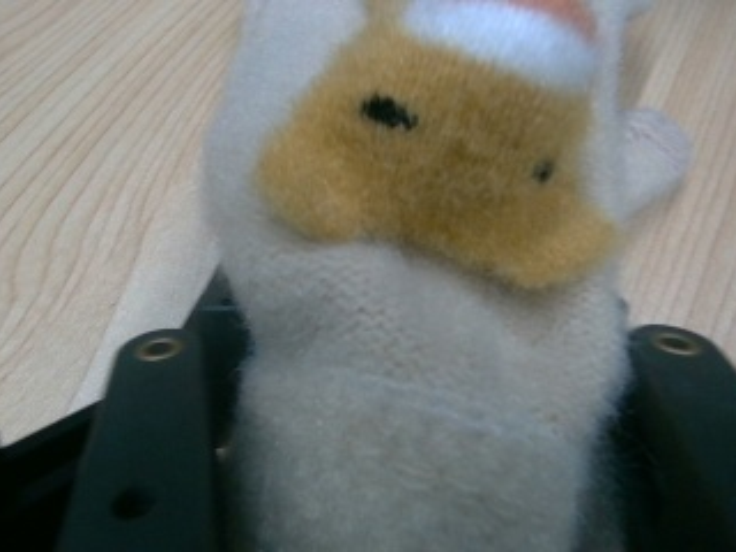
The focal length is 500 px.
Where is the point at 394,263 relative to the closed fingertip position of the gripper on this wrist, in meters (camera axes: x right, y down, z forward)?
(-0.004, -0.004, -0.041)

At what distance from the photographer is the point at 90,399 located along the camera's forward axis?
0.099 metres

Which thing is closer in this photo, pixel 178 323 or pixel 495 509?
pixel 495 509

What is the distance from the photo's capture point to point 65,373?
101 millimetres

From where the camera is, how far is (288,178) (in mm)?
70

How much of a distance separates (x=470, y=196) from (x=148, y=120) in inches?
4.03

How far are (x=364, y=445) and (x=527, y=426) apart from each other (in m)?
0.022

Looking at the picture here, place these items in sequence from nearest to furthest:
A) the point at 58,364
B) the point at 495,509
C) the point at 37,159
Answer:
the point at 495,509, the point at 58,364, the point at 37,159

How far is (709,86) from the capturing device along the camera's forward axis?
0.476ft

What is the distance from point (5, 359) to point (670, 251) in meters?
0.150

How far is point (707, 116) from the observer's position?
140 millimetres

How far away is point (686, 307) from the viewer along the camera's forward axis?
4.42 inches

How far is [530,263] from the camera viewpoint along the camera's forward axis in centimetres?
7.3

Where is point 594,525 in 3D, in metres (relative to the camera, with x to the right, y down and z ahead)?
(0.031, 0.035, 0.069)

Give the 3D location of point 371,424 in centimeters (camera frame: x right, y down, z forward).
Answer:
(0.0, 2.0, 6.7)

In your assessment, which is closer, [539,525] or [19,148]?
[539,525]

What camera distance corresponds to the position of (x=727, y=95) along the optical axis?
14.4 centimetres

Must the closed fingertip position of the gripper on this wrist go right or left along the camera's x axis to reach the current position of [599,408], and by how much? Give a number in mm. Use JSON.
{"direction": "right", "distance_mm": 26}

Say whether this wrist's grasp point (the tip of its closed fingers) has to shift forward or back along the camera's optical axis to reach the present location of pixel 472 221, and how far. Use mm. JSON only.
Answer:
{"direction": "back", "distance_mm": 40}

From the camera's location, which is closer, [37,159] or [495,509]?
[495,509]

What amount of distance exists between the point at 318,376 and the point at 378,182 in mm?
28

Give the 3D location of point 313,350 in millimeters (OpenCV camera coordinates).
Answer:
(-8, 11, 72)

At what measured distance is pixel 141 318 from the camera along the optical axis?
10.7cm

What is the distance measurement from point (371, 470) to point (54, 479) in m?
0.040

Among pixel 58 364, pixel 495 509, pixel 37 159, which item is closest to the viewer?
pixel 495 509

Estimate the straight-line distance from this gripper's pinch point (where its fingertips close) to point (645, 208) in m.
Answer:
0.065

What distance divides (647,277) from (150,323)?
0.112m
